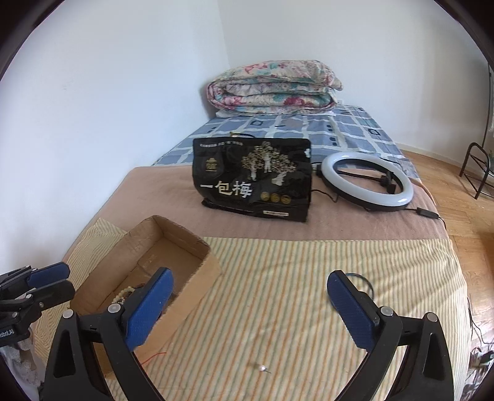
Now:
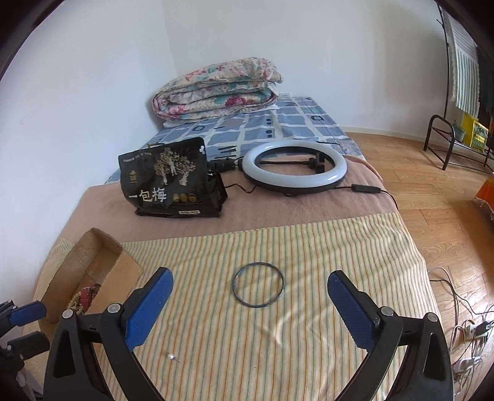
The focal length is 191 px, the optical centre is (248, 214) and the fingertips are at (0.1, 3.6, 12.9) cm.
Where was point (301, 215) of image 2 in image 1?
[381, 232]
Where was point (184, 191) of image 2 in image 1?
[277, 191]
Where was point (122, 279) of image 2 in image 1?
[202, 280]
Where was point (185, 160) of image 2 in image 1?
[284, 159]
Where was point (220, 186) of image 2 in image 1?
[309, 190]
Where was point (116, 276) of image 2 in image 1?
[199, 278]
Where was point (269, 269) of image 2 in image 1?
[361, 281]
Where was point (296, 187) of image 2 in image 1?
[375, 203]
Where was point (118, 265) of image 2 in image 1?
[204, 266]
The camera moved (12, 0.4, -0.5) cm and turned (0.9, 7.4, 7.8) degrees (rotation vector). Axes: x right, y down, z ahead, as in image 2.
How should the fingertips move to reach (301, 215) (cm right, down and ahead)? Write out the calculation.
Match in image 1: (381, 232)
Lens distortion: too large to triangulate
Depth ≈ 33.2 cm
Right of the camera ≈ 9.6 cm
Down from the camera ≈ 0.3 cm
Offset = (right, down, depth) - fingertips = (9.6, 0.3, 33.2) - (0.1, 3.6, 12.9) = (9.5, -3.3, 20.3) cm
Would the fingertips close on that exact spot? no
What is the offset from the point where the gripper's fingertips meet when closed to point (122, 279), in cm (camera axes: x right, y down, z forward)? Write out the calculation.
Match in image 1: (202, 280)
Lens distortion: too large to triangulate
Depth ≈ 24.0 cm
Right of the camera ≈ -20.0 cm
Down from the camera ≈ 10.3 cm
Offset = (right, down, depth) - fingertips = (-20.0, 10.3, 24.0) - (0.1, 3.6, 12.9) = (-20.1, 6.7, 11.1) cm
Would the fingertips close on that exact spot? no
